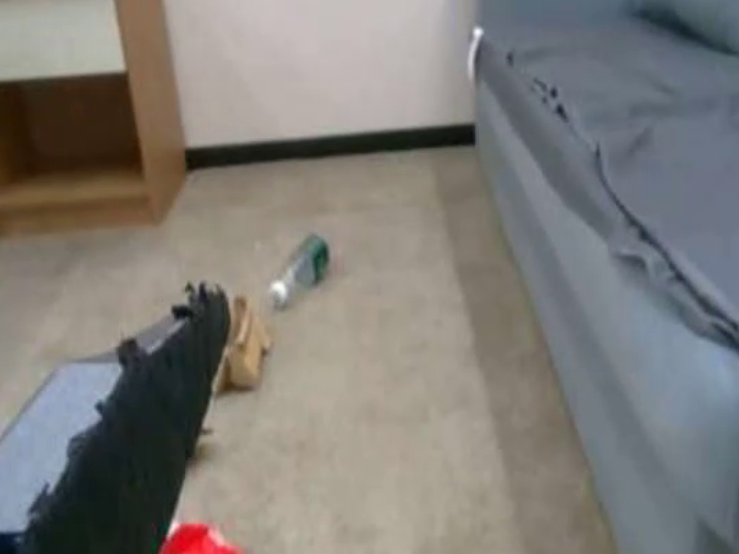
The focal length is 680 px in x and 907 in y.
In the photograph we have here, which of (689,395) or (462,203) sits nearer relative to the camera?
(689,395)

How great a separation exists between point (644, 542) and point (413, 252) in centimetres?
85.0

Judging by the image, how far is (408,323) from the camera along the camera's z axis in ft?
4.057

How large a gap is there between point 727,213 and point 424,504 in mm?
461

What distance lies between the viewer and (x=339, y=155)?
198.2cm

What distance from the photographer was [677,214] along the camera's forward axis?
66.7cm

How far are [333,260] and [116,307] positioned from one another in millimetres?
429

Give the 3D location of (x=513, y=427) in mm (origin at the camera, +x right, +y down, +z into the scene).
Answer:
(216, 168, 981)

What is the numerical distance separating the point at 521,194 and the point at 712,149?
0.376 metres

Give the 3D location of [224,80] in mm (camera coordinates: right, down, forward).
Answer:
(-387, -402, 1928)

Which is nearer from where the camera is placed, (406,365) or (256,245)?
(406,365)

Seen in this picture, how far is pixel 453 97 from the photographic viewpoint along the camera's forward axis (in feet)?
6.361

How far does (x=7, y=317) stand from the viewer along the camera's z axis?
138.5 centimetres

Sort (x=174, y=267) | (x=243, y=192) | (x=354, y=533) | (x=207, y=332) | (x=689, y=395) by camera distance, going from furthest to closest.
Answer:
(x=243, y=192), (x=174, y=267), (x=354, y=533), (x=689, y=395), (x=207, y=332)

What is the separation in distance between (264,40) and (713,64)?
1184mm

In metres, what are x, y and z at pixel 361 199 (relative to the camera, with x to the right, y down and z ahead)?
(-0.013, -0.144, 1.712)

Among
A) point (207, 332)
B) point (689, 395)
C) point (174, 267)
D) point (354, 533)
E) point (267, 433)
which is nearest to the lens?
point (207, 332)

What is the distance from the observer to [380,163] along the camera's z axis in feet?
6.228

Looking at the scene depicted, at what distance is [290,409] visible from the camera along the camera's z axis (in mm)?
1070

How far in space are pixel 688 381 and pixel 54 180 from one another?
164.4 centimetres

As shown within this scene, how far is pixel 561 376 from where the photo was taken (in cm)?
99.4

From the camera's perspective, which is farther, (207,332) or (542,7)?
(542,7)

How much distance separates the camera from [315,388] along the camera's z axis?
110.3 centimetres
